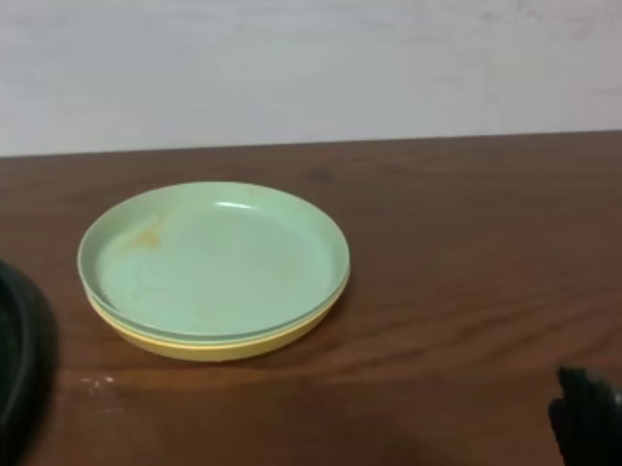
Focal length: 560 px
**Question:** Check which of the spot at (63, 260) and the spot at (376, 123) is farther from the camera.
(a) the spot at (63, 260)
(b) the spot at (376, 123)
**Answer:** b

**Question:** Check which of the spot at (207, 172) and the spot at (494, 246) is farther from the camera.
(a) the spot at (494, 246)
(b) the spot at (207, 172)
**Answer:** b

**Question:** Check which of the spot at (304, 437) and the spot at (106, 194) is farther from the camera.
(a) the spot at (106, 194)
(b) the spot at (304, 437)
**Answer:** a

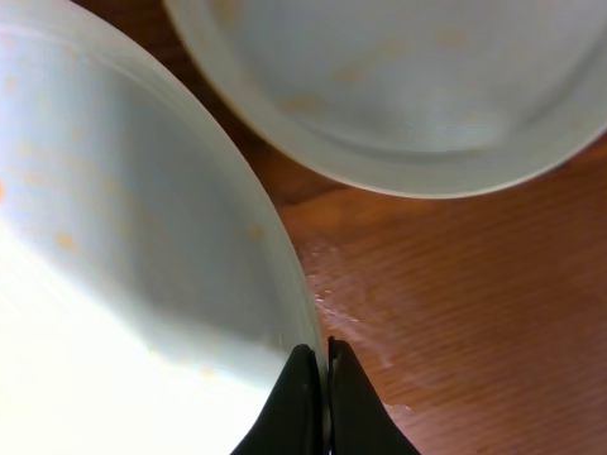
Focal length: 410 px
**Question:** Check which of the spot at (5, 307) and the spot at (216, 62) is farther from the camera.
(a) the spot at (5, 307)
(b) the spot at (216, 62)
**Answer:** b

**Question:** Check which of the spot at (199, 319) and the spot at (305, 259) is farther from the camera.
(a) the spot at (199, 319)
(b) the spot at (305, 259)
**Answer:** b

